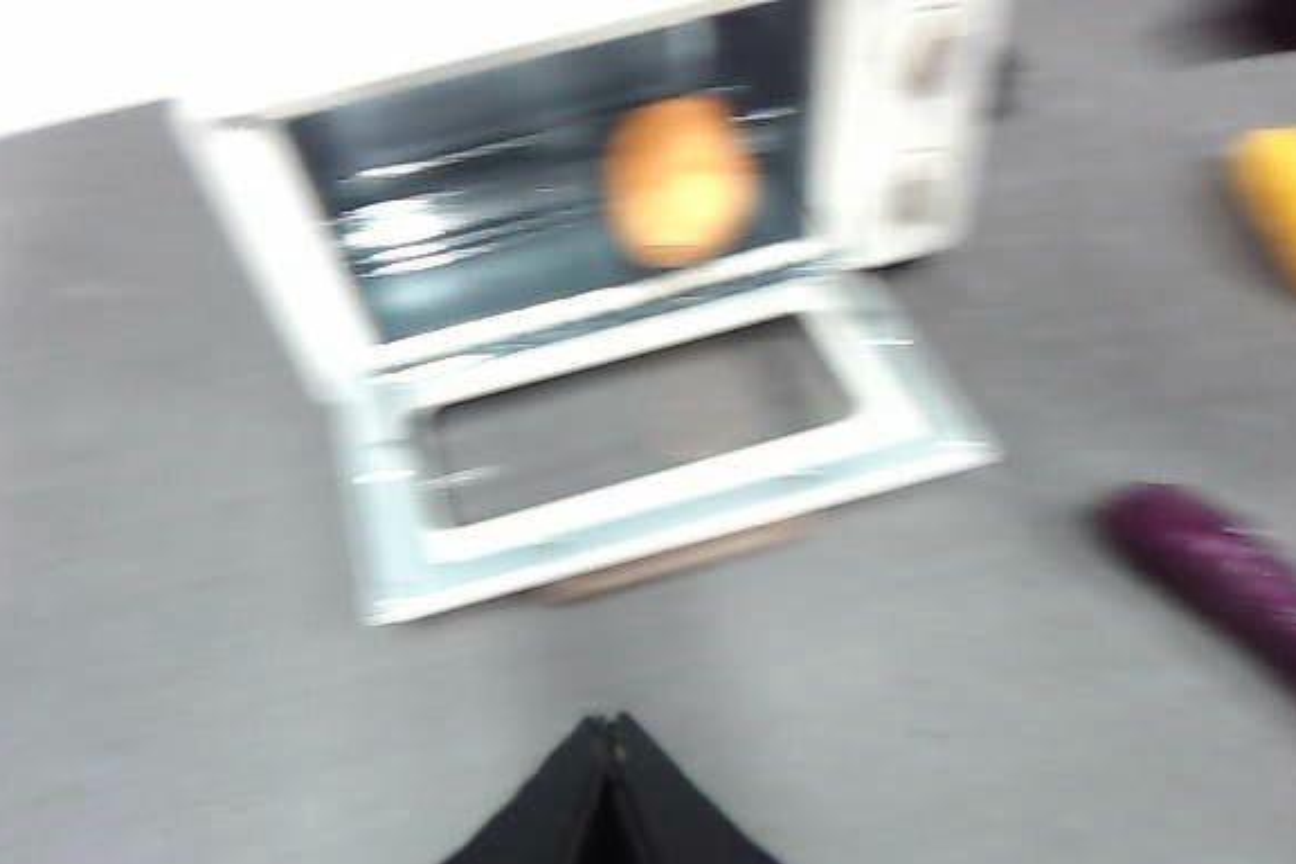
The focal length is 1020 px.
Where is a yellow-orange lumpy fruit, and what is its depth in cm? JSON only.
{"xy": [682, 178], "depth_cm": 52.4}
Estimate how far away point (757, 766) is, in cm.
44.9
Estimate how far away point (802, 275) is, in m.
0.57
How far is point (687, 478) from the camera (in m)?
0.53
